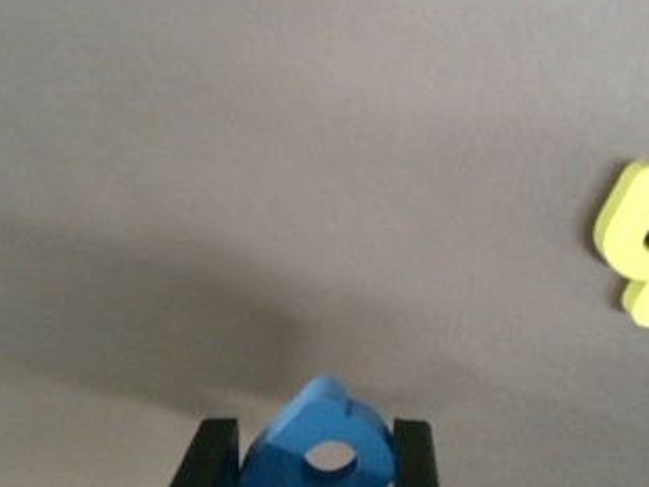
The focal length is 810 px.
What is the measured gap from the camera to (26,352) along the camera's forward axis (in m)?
0.198

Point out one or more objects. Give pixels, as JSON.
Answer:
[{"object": "small blue letter", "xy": [310, 467]}]

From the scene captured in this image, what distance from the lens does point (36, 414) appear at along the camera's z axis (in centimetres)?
20.4

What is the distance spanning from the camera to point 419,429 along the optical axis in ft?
0.516

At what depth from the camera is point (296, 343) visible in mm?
194

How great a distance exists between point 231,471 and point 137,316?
49 mm

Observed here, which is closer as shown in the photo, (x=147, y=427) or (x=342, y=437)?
(x=342, y=437)

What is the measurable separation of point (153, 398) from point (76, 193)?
53mm

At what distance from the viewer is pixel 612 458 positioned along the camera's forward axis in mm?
200

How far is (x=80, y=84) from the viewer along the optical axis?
0.574ft

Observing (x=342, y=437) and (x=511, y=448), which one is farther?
(x=511, y=448)

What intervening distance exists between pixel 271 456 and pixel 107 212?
6.7 centimetres

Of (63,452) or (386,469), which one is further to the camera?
(63,452)

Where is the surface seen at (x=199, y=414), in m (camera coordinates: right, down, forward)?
(-0.030, 0.041, 0.202)

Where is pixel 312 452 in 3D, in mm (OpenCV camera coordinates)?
(-3, 50, 200)

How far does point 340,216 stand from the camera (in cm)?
18.2

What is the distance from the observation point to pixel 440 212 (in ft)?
0.592

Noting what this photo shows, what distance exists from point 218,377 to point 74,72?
0.078 meters
